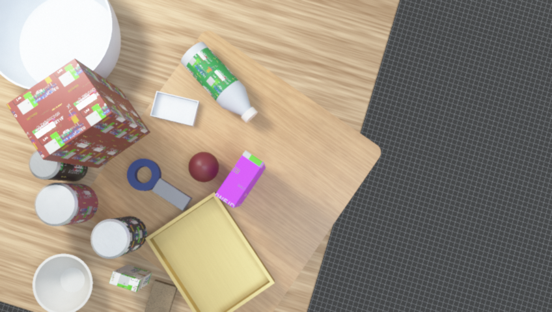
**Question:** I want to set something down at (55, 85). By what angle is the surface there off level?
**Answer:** about 0°

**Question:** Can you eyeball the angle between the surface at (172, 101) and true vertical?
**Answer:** about 89°

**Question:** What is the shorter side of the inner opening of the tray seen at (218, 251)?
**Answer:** about 14 centimetres

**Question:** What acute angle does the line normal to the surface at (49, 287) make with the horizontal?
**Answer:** about 32°

